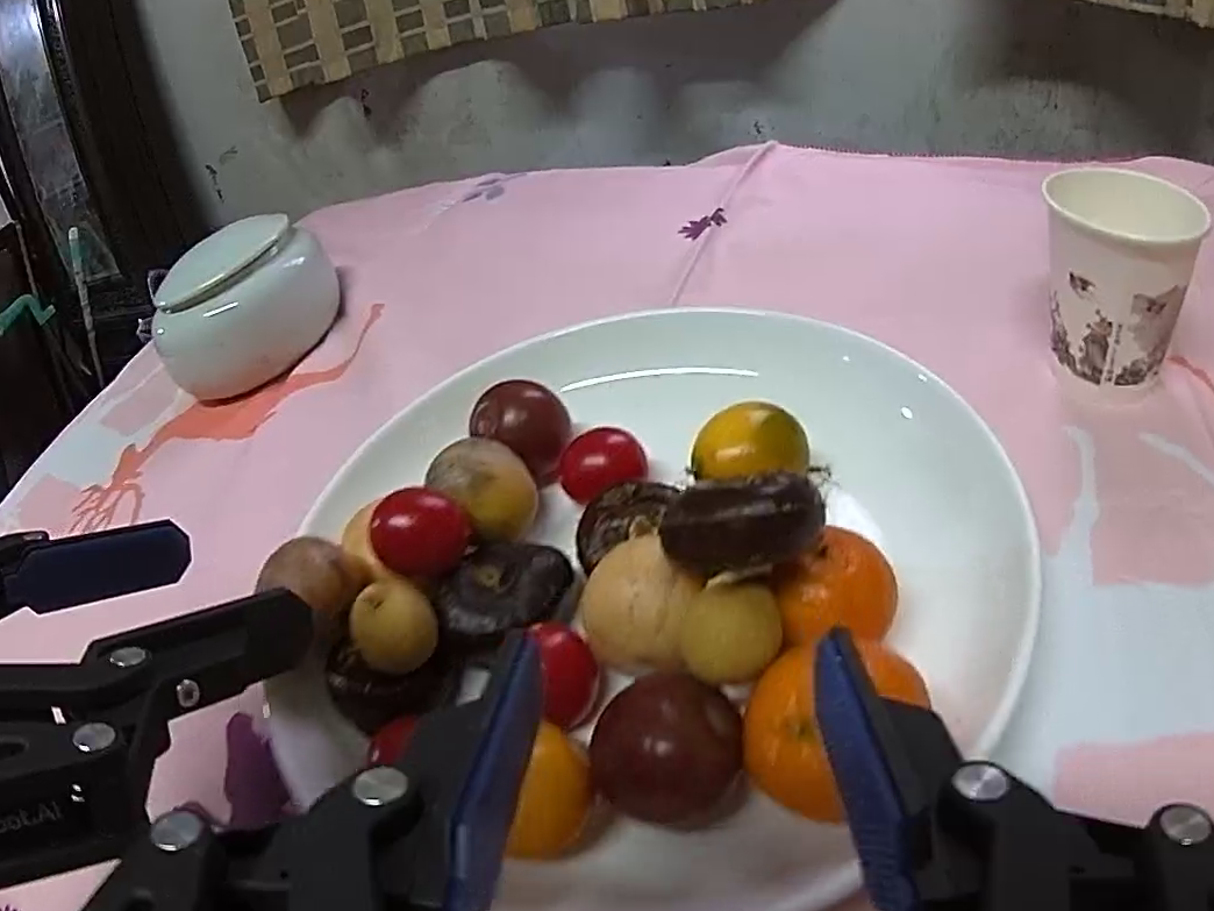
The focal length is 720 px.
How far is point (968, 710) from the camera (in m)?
0.168
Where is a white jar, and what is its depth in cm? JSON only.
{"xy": [255, 293], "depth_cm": 37.2}
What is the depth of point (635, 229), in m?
0.430
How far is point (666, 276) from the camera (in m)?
0.377
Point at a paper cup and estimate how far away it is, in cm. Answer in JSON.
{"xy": [1107, 235], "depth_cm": 21.3}
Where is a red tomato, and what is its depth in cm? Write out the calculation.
Location: (604, 456)
Edges: (559, 479), (638, 443)
Size in pixels = √((638 − 559)² + (479 − 443)²) = 87 px
True size ≈ 3.1 cm
Distance = focal length × true size ÷ size in pixels = 720 × 3.1 ÷ 87 = 25.7 cm
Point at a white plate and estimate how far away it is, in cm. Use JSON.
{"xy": [926, 482], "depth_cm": 23.8}
